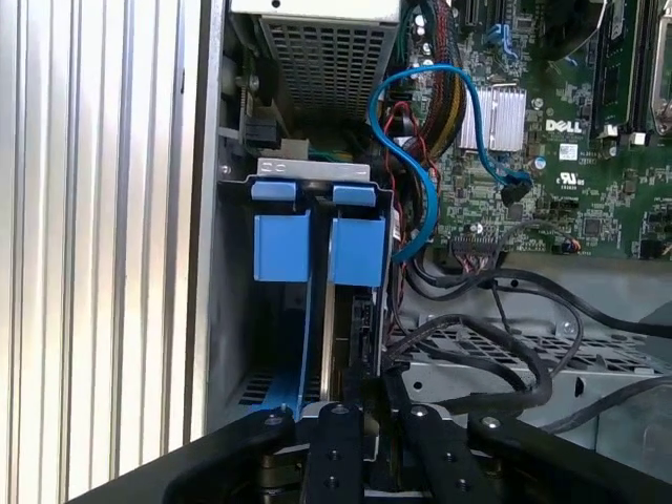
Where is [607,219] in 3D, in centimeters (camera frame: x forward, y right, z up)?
(30.2, 20.0, 2.8)

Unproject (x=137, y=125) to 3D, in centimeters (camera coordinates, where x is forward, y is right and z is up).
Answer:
(31.4, -15.0, 10.0)

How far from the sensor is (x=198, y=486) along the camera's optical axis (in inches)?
3.22

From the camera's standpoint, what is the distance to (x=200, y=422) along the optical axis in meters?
0.157

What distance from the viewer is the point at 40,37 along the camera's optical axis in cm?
30.8

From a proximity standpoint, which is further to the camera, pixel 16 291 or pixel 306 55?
pixel 16 291

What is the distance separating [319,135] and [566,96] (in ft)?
0.587

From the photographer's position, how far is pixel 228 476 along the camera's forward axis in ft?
0.289

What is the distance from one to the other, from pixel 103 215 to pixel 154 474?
0.284 meters

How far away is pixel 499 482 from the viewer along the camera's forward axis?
9.1 centimetres

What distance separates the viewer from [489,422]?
0.098m

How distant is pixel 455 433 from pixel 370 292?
0.080 m

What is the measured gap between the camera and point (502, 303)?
1.029 feet

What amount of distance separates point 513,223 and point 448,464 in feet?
0.833

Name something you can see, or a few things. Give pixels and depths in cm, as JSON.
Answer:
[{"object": "disk", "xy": [352, 324], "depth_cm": 17.1}]

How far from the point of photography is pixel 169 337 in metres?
0.321

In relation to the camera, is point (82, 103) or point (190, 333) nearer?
point (190, 333)

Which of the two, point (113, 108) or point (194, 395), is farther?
point (113, 108)
